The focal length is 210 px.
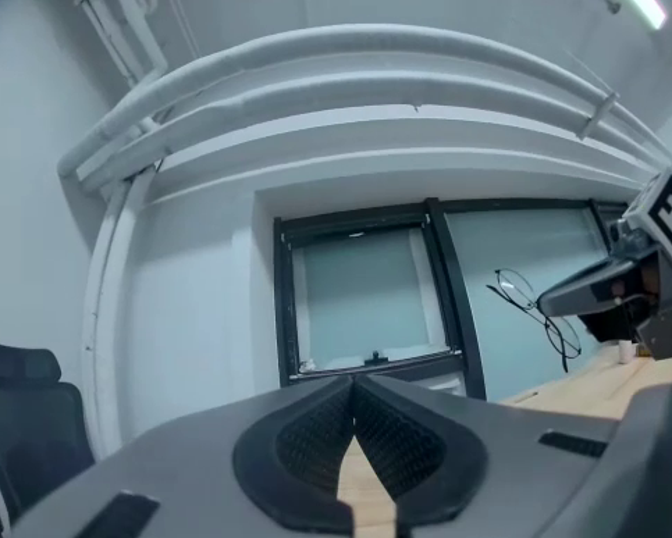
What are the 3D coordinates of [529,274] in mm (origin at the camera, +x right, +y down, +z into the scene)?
(1232, 20, 1034)

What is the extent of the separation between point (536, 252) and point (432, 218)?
0.826 metres

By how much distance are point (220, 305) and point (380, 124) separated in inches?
43.79

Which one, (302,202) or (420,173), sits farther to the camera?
(302,202)

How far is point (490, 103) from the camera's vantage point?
709 mm

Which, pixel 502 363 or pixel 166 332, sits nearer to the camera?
pixel 166 332

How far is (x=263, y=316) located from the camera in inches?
34.98

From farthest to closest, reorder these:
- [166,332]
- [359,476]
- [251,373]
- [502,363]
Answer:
[502,363]
[166,332]
[251,373]
[359,476]

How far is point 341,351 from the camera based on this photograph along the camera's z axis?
1030mm

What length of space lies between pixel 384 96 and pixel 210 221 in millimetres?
979

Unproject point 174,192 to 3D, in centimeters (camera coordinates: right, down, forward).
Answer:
(-97.2, -46.6, 107.7)

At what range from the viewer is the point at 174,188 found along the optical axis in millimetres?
1074

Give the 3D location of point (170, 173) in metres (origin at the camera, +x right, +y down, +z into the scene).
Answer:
(-0.947, -0.553, 0.990)

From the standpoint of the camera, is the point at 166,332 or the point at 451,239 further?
the point at 451,239

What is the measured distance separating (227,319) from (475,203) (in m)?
1.526

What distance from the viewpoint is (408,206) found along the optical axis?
117.8 centimetres

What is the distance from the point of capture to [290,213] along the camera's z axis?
1.182m

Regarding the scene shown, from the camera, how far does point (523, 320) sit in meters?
0.954

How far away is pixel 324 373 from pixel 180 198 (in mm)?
1252

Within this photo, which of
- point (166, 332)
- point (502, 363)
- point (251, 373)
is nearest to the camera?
point (251, 373)

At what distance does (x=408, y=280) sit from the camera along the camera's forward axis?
110.9 cm

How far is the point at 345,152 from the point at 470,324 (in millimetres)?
1083

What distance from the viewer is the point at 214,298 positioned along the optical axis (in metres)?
0.835
